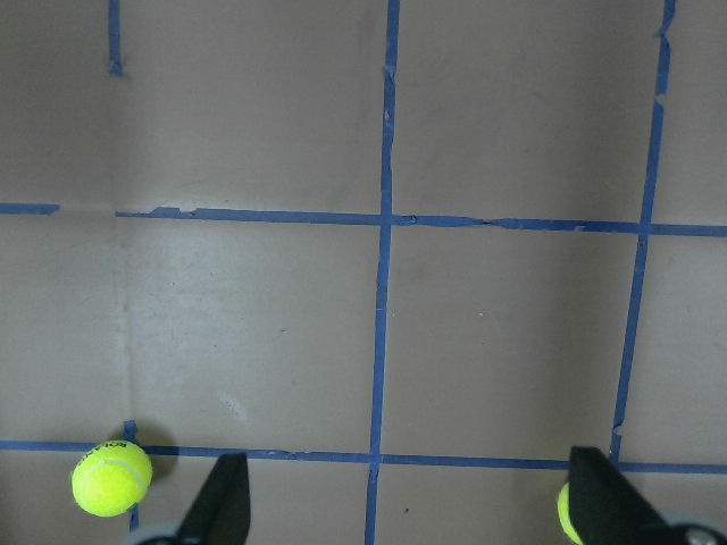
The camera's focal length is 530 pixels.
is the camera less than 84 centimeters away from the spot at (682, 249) yes
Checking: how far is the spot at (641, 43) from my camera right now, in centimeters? 44.8 centimeters
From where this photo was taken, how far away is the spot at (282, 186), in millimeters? 474 millimeters
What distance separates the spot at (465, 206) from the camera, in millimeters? 475 millimeters
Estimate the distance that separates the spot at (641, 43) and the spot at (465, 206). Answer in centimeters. 20.2 centimeters
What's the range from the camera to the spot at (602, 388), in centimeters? 50.5 centimeters
